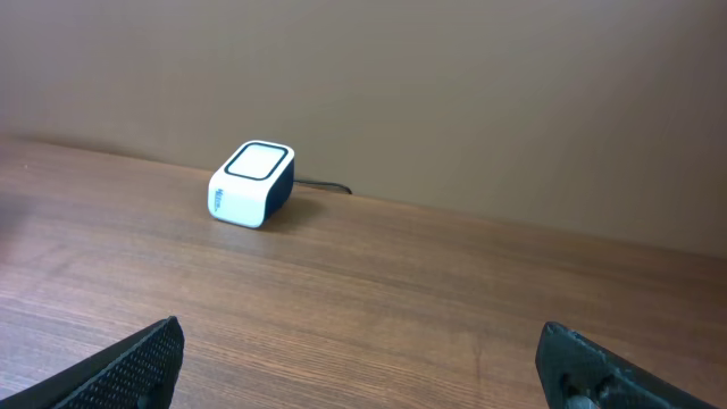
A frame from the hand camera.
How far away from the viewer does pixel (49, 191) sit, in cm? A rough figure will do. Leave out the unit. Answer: 55
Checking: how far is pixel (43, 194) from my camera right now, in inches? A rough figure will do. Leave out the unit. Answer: 21
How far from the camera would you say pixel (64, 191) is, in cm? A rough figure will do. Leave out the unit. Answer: 55
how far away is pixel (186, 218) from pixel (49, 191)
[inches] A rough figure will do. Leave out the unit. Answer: 9
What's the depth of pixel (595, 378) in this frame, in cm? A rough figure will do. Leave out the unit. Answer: 7
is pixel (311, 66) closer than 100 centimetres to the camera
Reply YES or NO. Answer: YES
